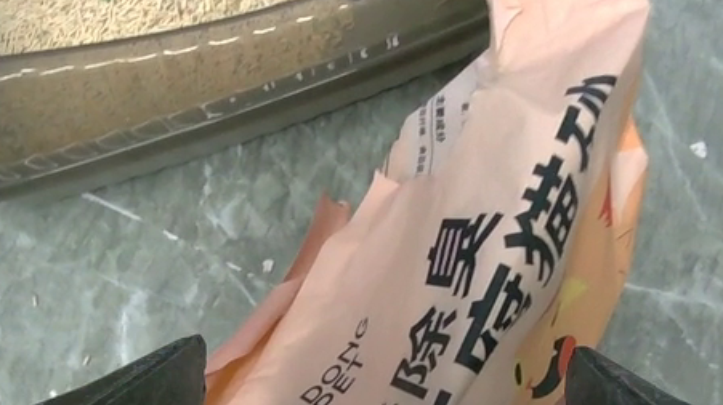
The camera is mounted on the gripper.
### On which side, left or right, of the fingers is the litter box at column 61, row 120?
Left

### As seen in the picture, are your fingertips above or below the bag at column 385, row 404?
Above

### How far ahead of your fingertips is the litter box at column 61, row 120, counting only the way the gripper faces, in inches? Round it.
Roughly 6 in

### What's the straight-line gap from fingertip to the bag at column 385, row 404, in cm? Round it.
Roughly 2 cm

